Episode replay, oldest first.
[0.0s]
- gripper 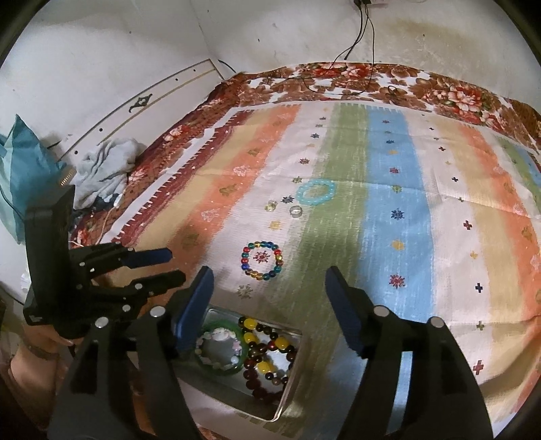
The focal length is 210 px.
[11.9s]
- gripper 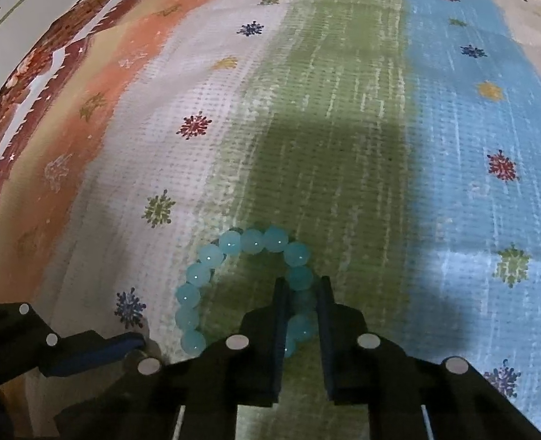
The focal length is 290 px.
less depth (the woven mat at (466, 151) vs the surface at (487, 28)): the woven mat at (466, 151)
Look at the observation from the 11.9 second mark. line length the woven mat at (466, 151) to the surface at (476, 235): 2.0 in
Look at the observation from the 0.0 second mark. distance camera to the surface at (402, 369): 5.8 in
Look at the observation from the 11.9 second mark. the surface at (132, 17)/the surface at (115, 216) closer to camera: the surface at (115, 216)
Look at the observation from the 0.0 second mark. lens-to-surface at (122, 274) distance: 12.6 in
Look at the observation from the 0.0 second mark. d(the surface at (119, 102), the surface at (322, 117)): 34.4 in
